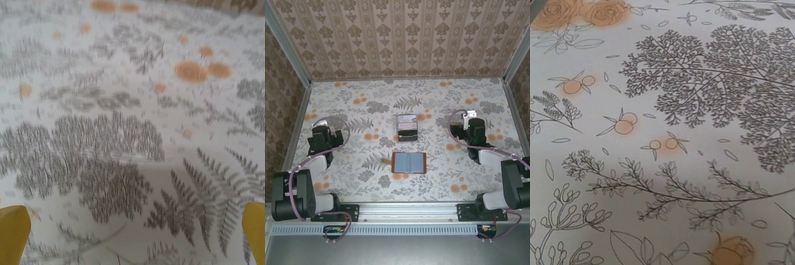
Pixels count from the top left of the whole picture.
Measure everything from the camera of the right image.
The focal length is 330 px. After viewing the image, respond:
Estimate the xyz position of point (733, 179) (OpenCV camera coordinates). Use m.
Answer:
(0.037, 0.024, 0.169)

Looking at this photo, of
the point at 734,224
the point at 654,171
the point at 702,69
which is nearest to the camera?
the point at 734,224

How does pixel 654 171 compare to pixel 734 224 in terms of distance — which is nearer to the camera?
pixel 734 224

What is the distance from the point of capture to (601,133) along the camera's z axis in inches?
7.67

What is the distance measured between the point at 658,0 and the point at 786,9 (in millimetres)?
91

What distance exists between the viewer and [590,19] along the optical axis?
246 millimetres

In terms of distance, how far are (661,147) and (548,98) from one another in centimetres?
8.3

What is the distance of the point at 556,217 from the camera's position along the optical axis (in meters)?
0.173

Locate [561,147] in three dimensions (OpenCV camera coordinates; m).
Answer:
(-0.058, 0.009, 0.194)

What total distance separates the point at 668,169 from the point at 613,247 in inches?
1.92

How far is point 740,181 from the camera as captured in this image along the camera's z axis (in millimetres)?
168

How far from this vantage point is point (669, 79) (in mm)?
208

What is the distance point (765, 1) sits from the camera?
23.0cm

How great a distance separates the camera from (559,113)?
0.206 metres

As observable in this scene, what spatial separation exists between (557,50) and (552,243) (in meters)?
0.132

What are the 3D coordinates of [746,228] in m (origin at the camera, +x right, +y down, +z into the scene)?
(0.040, 0.046, 0.155)

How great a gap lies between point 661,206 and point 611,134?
5.4 centimetres

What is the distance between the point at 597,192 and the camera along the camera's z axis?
6.94 inches

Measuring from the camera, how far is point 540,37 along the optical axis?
0.797ft

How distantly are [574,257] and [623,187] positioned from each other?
0.042m

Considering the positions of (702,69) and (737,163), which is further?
(702,69)

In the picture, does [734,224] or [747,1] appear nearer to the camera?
[734,224]

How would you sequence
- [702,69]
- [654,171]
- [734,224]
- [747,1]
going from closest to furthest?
[734,224] < [654,171] < [702,69] < [747,1]
